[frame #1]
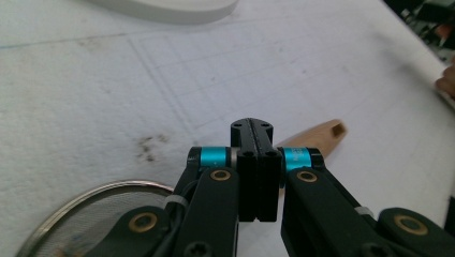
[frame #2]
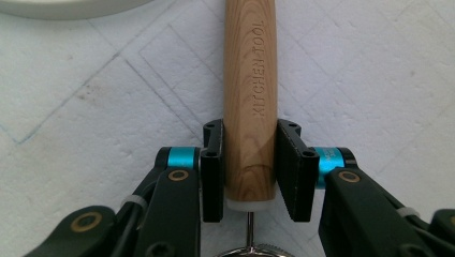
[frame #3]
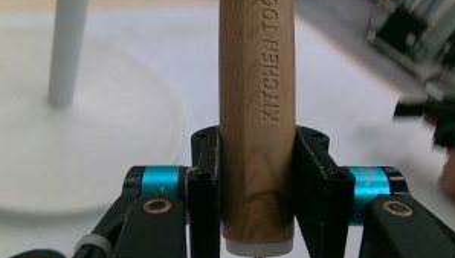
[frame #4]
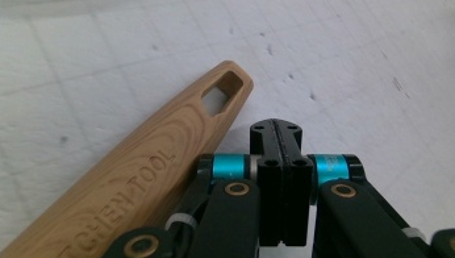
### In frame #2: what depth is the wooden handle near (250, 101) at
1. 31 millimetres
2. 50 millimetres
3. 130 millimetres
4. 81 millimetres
4

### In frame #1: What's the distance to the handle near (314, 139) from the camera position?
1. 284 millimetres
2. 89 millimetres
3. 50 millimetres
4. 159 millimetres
4

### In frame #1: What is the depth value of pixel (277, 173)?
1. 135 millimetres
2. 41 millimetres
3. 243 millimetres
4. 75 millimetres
4

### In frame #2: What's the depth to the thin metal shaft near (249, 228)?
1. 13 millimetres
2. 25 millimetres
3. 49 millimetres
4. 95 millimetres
4

